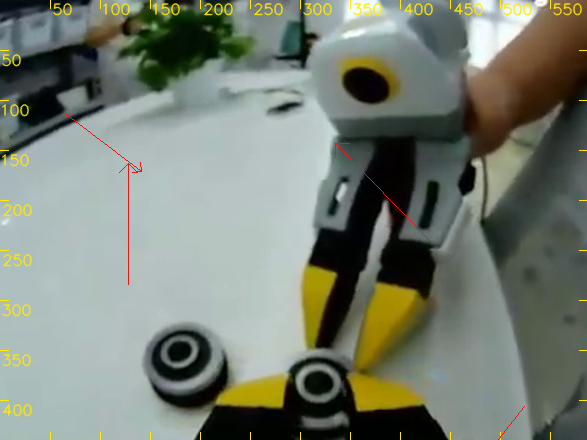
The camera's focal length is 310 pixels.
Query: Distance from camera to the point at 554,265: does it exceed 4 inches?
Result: yes
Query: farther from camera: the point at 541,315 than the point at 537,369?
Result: yes
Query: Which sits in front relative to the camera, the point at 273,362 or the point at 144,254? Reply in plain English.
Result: Of the point at 273,362 and the point at 144,254, the shallower in depth is the point at 273,362.
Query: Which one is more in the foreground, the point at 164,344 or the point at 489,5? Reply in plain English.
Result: Between the point at 164,344 and the point at 489,5, the one that comes first in depth is the point at 164,344.
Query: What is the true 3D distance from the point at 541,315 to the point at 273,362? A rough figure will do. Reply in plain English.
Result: Taking depth into account, the point at 541,315 and the point at 273,362 are 8 inches apart.
